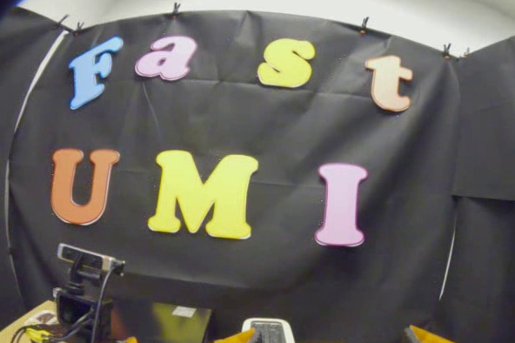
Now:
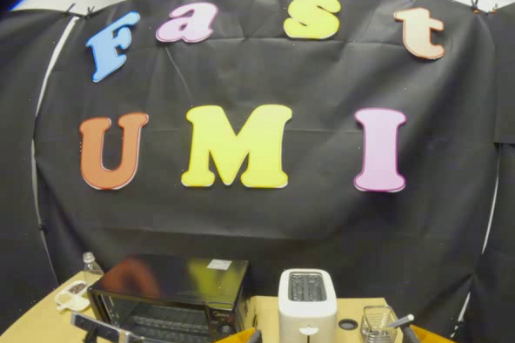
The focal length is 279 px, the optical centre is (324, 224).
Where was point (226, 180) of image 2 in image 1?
[191, 228]
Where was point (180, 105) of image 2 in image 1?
[151, 147]
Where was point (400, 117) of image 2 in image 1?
[362, 173]
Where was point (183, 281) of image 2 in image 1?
[147, 325]
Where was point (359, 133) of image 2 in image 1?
[322, 188]
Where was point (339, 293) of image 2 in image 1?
[299, 341]
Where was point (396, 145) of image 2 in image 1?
[356, 201]
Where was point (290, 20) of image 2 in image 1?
[264, 65]
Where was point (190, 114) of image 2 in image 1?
[160, 157]
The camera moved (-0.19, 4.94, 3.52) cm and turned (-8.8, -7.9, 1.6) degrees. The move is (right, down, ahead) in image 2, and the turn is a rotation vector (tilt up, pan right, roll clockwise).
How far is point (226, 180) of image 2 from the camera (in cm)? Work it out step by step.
Same point in image 1: (191, 228)
Lens distortion: too large to triangulate
Depth ≈ 84.3 cm
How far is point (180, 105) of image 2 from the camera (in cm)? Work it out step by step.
Same point in image 1: (151, 147)
Lens distortion: too large to triangulate
Depth ≈ 76.0 cm
